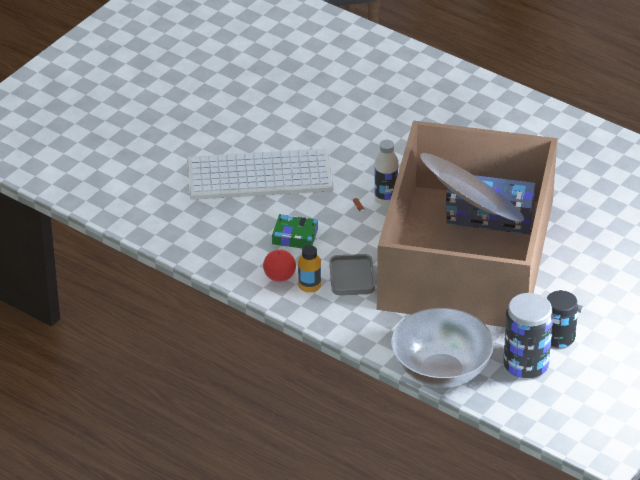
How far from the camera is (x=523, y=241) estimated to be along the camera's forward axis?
526.4 cm

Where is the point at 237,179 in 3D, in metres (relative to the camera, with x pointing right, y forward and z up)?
(-0.173, 5.399, 0.127)

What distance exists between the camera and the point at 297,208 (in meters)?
5.35

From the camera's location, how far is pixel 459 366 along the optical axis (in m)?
4.99

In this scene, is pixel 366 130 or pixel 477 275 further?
pixel 366 130

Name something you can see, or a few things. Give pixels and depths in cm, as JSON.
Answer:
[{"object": "bowl", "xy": [442, 346], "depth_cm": 502.0}, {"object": "jar", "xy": [528, 335], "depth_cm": 488.4}]

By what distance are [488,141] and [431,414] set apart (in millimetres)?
1124

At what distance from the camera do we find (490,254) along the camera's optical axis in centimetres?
523.4

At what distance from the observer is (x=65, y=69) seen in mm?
5711

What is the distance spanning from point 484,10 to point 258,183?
2.23 m

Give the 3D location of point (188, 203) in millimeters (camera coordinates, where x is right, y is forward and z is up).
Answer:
(-275, 5363, 76)

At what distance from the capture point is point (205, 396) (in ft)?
20.54

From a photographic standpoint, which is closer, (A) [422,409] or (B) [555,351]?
(B) [555,351]

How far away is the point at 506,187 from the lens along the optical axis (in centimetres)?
523.0

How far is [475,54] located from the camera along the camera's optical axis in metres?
7.30

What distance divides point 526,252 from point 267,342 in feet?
4.30

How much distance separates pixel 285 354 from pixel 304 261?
1284mm
